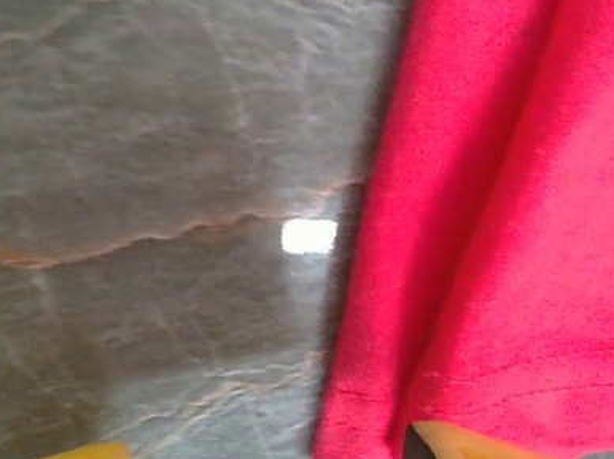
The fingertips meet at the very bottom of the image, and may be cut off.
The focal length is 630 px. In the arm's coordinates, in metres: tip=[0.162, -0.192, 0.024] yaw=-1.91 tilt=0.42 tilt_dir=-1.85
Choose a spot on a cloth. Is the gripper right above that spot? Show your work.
Cloth: at (560, 296)
Where the gripper would land: (228, 393)
Error right in the picture ≈ 0.060 m
Error up in the picture ≈ 0.011 m
Picture right, in the arm's axes = (cos(yaw), sin(yaw)) = (cos(-1.91), sin(-1.91)) = (-0.333, -0.943)
Picture up, in the arm's axes = (-sin(yaw), cos(yaw)) = (0.943, -0.333)
Move = error right × picture right + error up × picture up = 0.060 × (-0.333, -0.943) + 0.011 × (0.943, -0.333) = (-0.010, -0.060) m
Target = tip + move = (0.162, -0.192) + (-0.010, -0.060) = (0.152, -0.252) m
Length of the move = √((-0.010)² + (-0.060)²) = 0.061 m
Lined up (within 0.02 m)? 0.061 ≥ 0.02, so no
